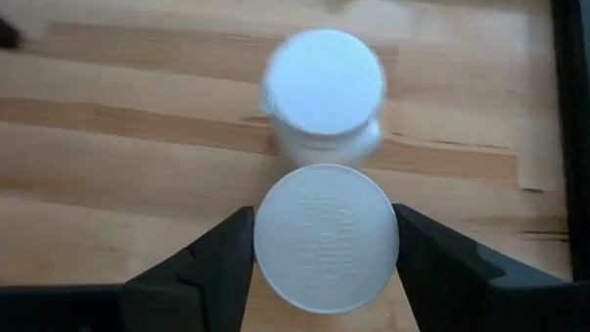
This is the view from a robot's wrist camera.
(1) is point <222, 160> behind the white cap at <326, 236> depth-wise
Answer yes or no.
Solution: yes
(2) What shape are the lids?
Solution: The lids are round.
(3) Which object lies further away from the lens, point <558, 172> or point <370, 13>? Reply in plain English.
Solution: The more distant is point <370, 13>.
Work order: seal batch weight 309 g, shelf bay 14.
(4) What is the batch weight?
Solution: The batch weight is 309 g.
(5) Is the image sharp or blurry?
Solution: Somewhat blurry
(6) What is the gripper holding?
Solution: The gripper is holding a container by its white, round lid.
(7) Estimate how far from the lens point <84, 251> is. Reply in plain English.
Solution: I'd estimate 17cm.
